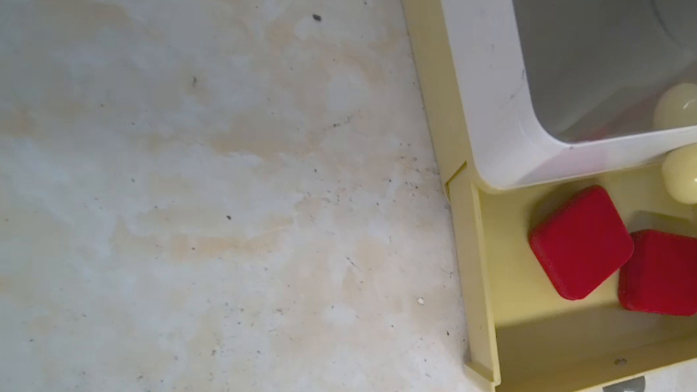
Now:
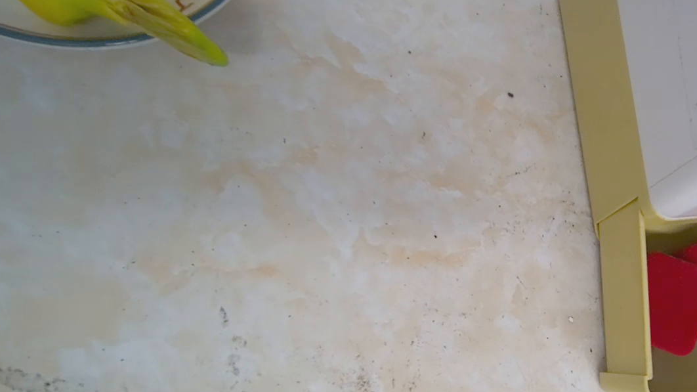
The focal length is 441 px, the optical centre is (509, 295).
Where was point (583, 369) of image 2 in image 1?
[440, 355]
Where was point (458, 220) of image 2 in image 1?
[261, 193]
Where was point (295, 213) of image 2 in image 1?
[14, 205]
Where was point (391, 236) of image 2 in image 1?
[167, 222]
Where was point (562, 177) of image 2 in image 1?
[399, 127]
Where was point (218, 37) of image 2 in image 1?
out of view
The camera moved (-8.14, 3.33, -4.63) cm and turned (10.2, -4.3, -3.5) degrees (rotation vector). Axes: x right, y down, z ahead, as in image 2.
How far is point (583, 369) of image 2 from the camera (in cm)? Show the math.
Match in image 1: (440, 355)
Lens distortion: small
Without the rotation = (440, 355) rotated by (-10.2, 4.3, 3.5) degrees = (465, 433)
Disparity in x = 465 - 583 = -118 px
Pixels from centre = 465 - 509 = -44 px
Depth = (focal length * move right - pixels from centre * move ahead) / disparity = (441 * (-8.14) - (-44) * (-4.63)) / (-118) = (-3589.74 - 203.72) / (-118) = -3793.46 / (-118) = 32.1 cm
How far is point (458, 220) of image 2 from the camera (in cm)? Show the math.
Match in image 1: (261, 193)
Lens distortion: small
Without the rotation = (261, 193) rotated by (-10.2, 4.3, 3.5) degrees = (313, 263)
Disparity in x = 313 - 458 = -145 px
Pixels from centre = 313 - 509 = -196 px
Depth = (focal length * move right - pixels from centre * move ahead) / disparity = (441 * (-8.14) - (-196) * (-4.63)) / (-145) = (-3589.74 - 907.48) / (-145) = -4497.22 / (-145) = 31.0 cm
